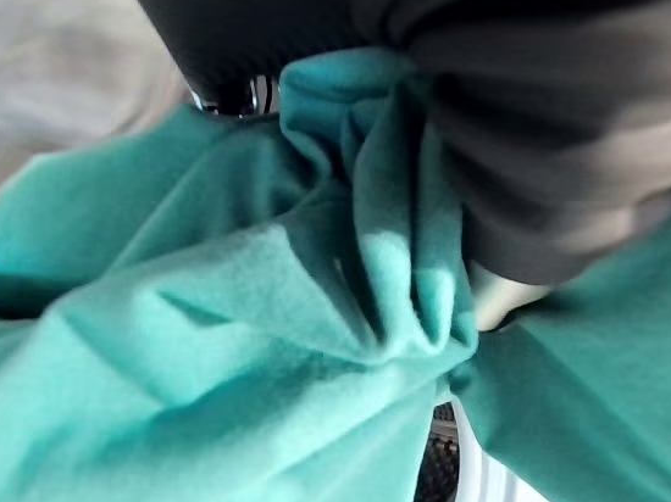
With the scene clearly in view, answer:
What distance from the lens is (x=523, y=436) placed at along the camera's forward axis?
89 mm

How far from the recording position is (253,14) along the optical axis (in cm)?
6.7

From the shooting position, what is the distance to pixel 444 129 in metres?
0.068

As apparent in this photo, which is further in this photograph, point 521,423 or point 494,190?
point 521,423

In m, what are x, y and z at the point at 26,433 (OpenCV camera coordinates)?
(-0.064, 0.038, 0.079)

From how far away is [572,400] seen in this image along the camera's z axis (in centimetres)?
8.1

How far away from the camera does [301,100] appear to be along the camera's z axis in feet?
0.257

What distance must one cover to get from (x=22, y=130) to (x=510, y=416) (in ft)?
1.096

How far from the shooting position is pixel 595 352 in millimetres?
75

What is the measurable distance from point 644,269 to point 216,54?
0.293ft

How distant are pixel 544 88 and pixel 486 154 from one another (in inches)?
0.48

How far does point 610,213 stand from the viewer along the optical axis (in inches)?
2.36

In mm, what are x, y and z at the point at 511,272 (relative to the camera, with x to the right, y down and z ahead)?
(34, 4, 72)

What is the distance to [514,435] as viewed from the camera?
9.0 centimetres

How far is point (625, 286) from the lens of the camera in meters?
0.070

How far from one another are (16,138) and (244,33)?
288 millimetres

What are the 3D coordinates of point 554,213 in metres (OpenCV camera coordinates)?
(0.036, -0.006, 0.062)

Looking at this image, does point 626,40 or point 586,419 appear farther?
point 586,419

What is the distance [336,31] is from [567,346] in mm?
77

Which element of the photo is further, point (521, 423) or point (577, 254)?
point (521, 423)

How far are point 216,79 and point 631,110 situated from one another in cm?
7.1
